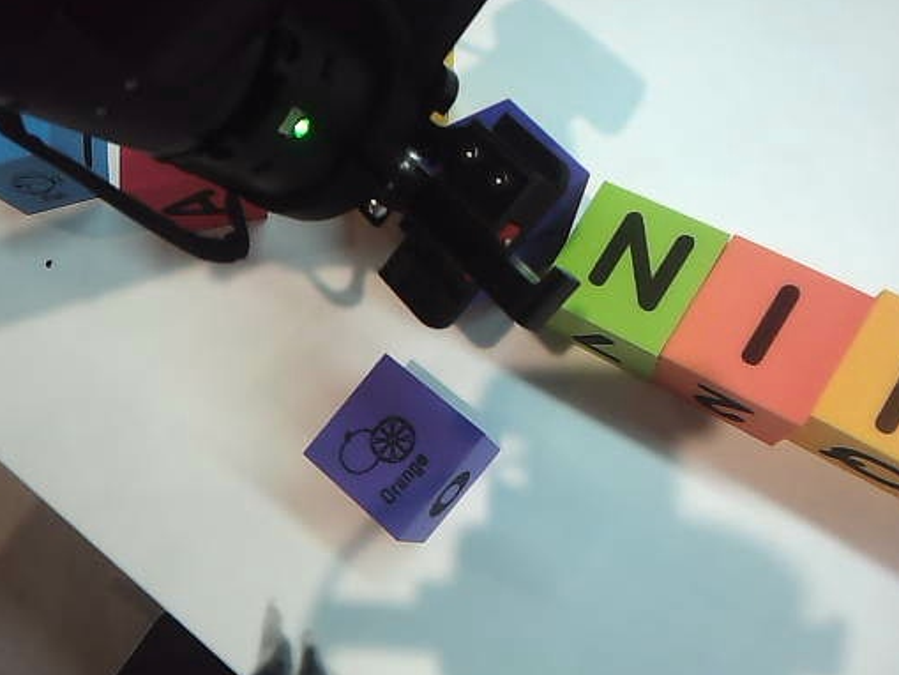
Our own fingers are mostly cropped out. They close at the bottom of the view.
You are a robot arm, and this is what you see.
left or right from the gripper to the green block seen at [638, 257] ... Right
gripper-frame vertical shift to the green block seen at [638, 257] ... 4.5 cm down
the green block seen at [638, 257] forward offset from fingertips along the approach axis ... 21.6 cm
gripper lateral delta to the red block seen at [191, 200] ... 8.1 cm to the left
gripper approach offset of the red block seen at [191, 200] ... 29.9 cm
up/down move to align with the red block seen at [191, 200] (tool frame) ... 5.6 cm down
